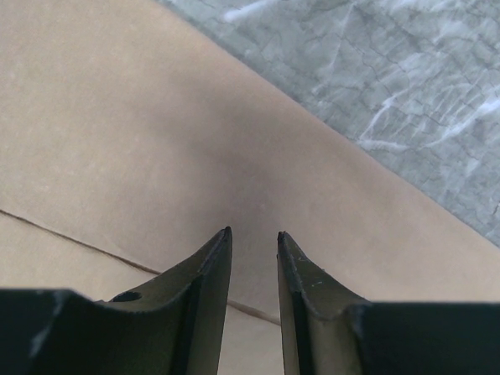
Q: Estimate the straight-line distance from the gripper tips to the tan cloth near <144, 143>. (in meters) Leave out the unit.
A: 0.063
